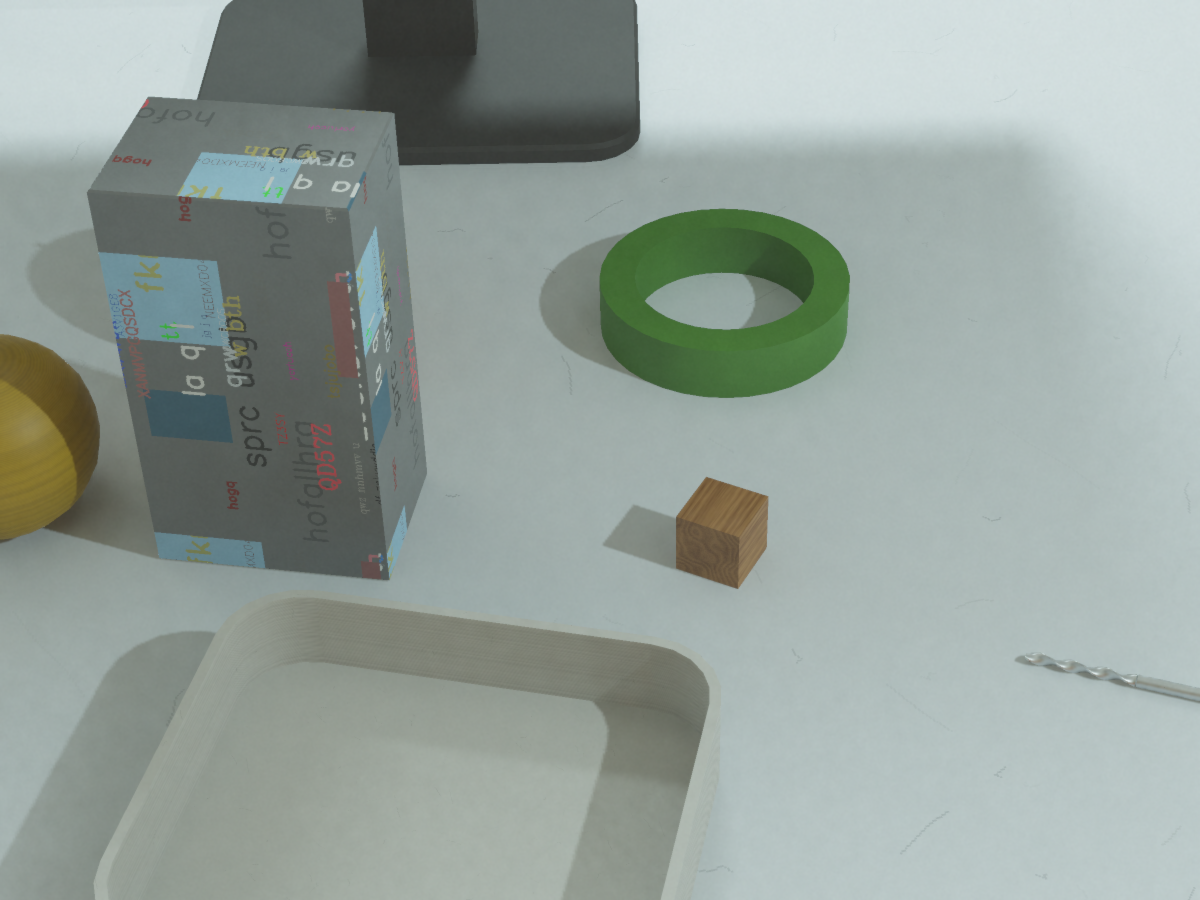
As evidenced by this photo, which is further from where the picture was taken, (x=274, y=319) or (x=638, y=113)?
(x=638, y=113)

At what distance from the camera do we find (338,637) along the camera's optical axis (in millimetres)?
770

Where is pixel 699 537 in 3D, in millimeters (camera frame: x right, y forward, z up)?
(37, 803, -32)

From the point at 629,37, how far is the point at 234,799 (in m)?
0.527

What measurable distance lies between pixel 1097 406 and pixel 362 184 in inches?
13.13

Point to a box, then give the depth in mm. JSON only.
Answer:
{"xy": [265, 332], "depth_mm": 750}

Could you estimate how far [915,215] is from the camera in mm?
1003

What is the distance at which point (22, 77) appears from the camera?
1.120 meters

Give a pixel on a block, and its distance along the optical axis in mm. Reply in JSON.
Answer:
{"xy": [721, 532], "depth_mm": 796}

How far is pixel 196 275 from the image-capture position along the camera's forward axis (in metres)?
0.740

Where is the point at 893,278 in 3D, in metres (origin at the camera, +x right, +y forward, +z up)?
(0.130, 0.964, 0.076)

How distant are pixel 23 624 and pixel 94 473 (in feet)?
0.287

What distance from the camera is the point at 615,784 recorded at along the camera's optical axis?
0.732 meters

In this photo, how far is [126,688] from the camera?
776 millimetres

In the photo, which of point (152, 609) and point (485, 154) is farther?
point (485, 154)

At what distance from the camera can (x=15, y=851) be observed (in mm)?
718

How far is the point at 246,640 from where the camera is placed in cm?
76.0

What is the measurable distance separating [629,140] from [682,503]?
26.1 cm
